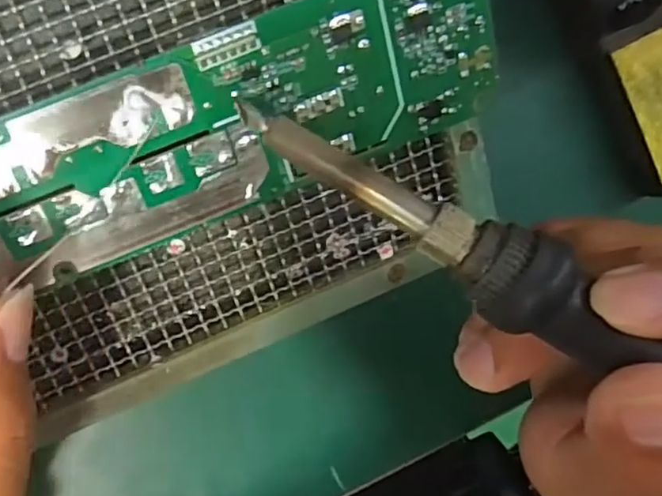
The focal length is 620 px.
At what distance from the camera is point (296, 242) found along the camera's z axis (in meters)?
0.207

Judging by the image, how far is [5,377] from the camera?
0.119 m

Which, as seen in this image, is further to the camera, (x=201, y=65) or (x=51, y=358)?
(x=51, y=358)

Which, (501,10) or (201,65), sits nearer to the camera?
(201,65)

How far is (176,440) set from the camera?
9.09 inches

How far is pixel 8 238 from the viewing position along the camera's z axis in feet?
0.482

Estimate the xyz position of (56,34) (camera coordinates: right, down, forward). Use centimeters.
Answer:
(-7.4, -5.8, 15.5)

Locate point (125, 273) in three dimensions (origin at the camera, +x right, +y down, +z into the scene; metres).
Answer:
(-0.065, 0.008, 0.187)

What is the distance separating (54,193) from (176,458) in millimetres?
128

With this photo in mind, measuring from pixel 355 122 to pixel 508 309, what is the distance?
2.48 inches

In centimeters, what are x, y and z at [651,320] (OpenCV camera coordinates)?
(6.0, 1.4, 13.4)

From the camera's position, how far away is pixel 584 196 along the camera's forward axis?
0.284 meters

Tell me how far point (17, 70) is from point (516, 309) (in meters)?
0.138

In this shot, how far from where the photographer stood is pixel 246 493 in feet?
0.798

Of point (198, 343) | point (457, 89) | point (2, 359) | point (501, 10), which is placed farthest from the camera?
point (501, 10)

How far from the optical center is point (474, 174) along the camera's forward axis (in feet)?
0.715

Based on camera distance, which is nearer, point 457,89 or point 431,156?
point 457,89

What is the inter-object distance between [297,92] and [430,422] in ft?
0.489

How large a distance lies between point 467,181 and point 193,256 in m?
0.095

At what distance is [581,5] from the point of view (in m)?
0.244

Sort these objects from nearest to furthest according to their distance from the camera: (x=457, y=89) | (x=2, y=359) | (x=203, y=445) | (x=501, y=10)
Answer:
(x=2, y=359), (x=457, y=89), (x=203, y=445), (x=501, y=10)

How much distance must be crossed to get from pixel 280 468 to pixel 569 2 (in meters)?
0.208

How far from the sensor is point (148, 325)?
195 millimetres
